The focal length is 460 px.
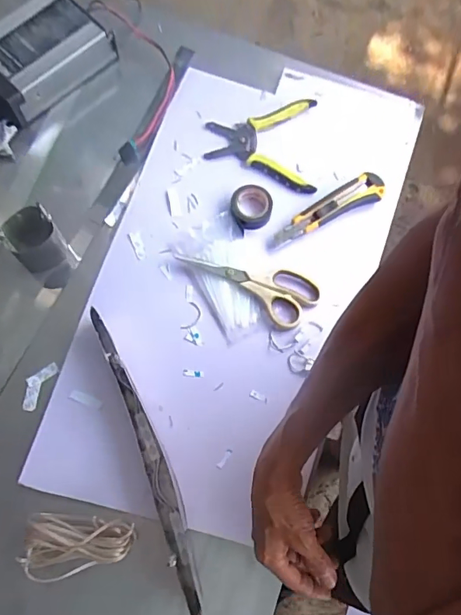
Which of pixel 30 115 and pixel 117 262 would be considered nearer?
pixel 117 262

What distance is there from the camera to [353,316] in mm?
377

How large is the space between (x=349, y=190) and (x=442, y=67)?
1443mm

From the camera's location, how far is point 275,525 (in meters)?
0.403

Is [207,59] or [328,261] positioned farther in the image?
[207,59]

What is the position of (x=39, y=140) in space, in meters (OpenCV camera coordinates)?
(-0.272, -0.234, 0.728)

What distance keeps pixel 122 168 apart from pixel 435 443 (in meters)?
0.580

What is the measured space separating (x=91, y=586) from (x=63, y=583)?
0.030m

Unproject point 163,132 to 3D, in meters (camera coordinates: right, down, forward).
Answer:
(-0.092, -0.241, 0.705)

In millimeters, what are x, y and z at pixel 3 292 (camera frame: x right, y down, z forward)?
(-281, -14, 602)

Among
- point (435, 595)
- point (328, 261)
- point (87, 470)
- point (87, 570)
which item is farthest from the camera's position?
point (328, 261)

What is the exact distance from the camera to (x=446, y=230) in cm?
23.2

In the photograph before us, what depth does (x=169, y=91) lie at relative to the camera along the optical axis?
73.5 centimetres

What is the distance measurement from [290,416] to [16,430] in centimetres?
35.1

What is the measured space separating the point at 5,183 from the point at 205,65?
0.338m

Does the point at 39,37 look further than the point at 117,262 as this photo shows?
Yes

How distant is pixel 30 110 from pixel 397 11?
1.712m

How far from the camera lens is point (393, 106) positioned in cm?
72.8

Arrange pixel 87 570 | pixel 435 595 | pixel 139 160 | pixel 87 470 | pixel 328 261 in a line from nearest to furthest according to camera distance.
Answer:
1. pixel 435 595
2. pixel 87 570
3. pixel 87 470
4. pixel 328 261
5. pixel 139 160

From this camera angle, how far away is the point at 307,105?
70.7 cm

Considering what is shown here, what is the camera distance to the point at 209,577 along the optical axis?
48.8 cm

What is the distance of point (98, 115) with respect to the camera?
0.757 m

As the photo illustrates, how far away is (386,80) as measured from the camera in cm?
173.4
